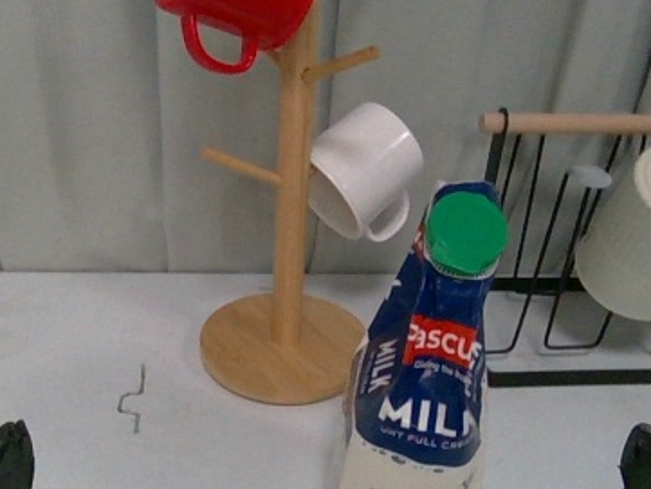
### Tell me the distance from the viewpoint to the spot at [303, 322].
~54.9 centimetres

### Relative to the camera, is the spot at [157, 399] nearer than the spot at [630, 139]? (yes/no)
Yes

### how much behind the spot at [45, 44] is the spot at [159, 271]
~13.5 centimetres

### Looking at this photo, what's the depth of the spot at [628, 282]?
~48.6 centimetres

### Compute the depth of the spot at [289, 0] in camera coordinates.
~37.9 centimetres

